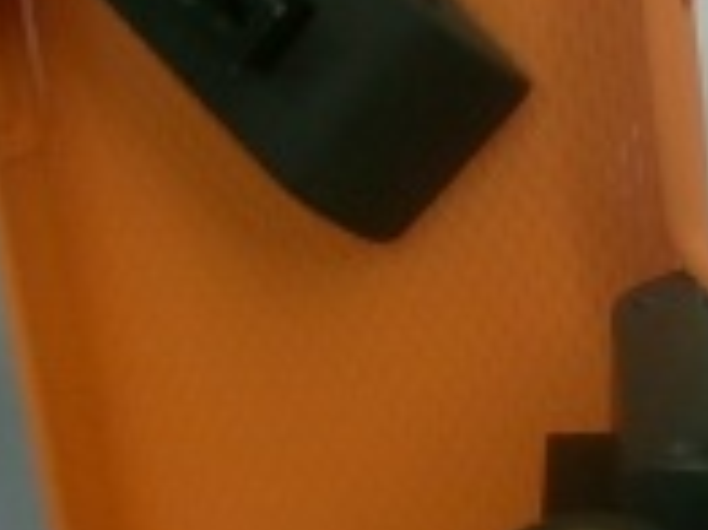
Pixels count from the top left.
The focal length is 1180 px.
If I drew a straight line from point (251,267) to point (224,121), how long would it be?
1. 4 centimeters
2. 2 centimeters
1

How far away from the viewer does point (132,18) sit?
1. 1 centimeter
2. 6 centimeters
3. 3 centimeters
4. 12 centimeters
4

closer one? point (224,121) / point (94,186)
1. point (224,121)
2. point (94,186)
1

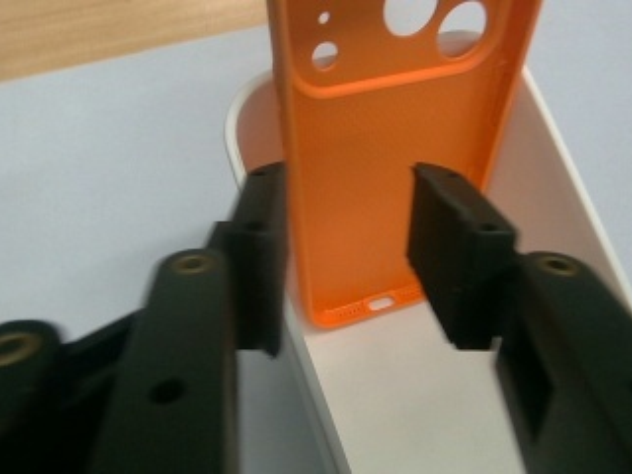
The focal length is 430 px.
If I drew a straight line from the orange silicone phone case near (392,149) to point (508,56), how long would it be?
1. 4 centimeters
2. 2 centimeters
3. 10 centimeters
1

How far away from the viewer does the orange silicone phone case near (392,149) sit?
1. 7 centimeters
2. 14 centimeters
2

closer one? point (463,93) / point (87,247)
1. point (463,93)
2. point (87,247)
1

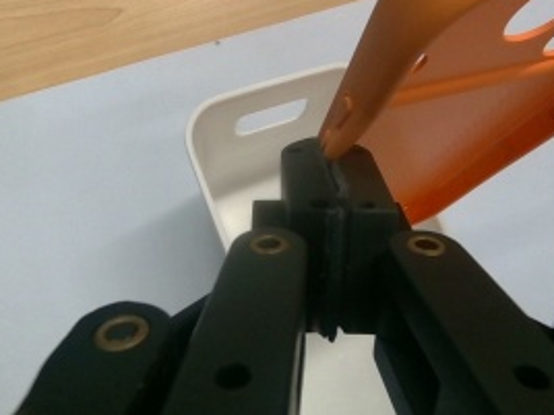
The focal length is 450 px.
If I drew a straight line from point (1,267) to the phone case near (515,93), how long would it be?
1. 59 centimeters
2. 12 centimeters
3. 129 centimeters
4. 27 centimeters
4

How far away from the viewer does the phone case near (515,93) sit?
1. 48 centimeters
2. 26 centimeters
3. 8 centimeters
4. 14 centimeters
4

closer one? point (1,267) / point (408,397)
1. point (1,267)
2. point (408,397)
2

